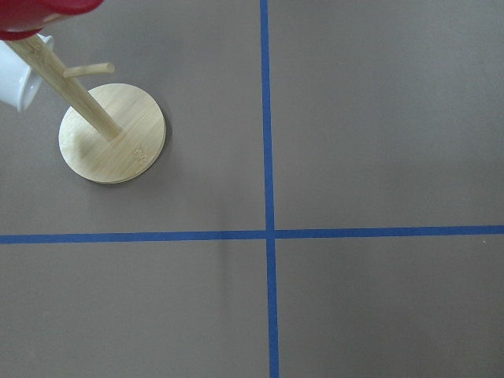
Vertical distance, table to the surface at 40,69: 168 mm
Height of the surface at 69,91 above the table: 128 mm
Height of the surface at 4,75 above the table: 148 mm
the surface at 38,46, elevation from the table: 190 mm
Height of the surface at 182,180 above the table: 0 mm
